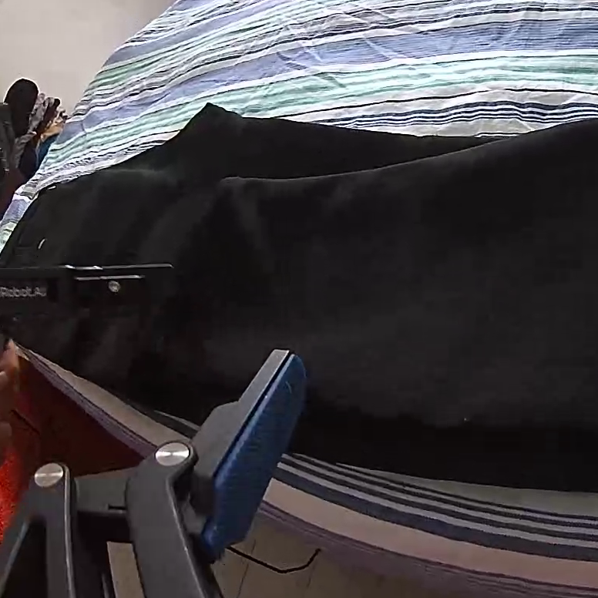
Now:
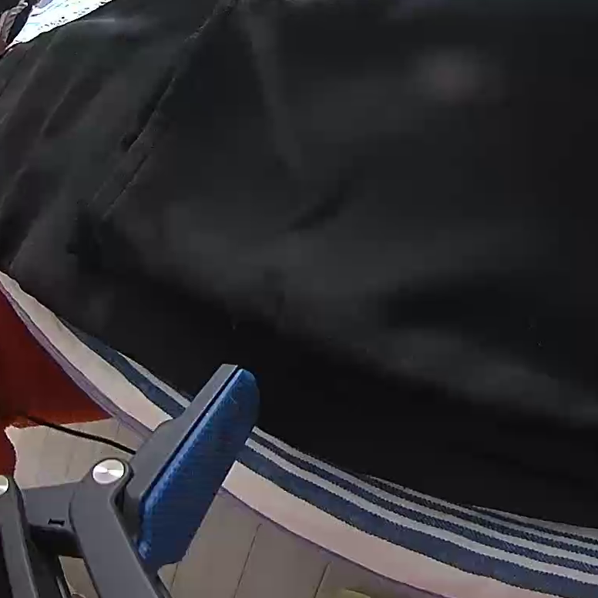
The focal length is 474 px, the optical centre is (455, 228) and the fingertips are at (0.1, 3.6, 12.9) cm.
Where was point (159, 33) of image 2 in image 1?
[196, 186]
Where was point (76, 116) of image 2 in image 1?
[135, 251]
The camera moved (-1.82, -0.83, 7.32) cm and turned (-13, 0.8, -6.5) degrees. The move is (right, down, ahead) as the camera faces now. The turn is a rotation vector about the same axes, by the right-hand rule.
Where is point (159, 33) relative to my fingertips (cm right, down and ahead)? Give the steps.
Same point in image 1: (196, 186)
Lens distortion: too large to triangulate
Depth by eye ≈ 22.4 cm
Right of the camera ≈ -17.6 cm
Down from the camera ≈ -11.6 cm
Offset = (right, down, depth) - fingertips = (-17.6, -11.6, 22.4) - (0.1, 3.6, 12.9) = (-17.7, -15.2, 9.5) cm
Between the fingers? no
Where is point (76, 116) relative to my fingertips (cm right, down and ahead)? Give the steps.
Same point in image 1: (135, 251)
Lens distortion: too large to triangulate
Depth by eye ≈ 21.0 cm
Right of the camera ≈ -22.7 cm
Down from the camera ≈ -6.7 cm
Offset = (right, down, depth) - fingertips = (-22.7, -6.7, 21.0) - (0.1, 3.6, 12.9) = (-22.8, -10.3, 8.1) cm
Between the fingers? no
